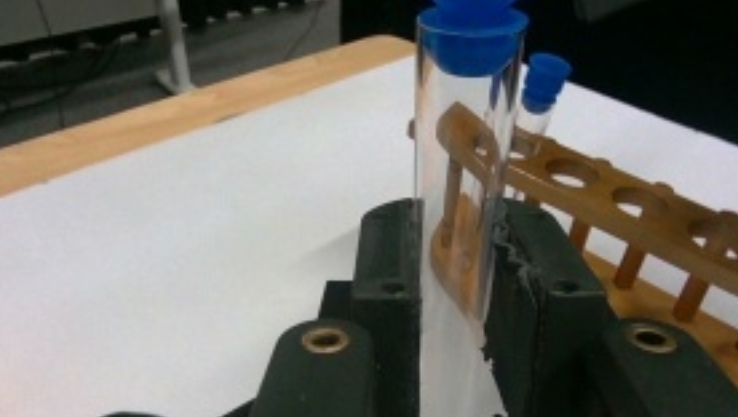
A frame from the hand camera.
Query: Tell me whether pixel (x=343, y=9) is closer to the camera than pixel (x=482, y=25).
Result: nope
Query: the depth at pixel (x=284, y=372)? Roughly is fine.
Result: roughly 3 inches
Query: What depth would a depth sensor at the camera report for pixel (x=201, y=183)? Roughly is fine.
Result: roughly 15 inches
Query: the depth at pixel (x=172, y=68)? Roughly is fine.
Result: roughly 70 inches
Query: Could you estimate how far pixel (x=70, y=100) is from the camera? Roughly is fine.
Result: roughly 71 inches
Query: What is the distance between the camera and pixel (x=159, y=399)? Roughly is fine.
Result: roughly 10 inches
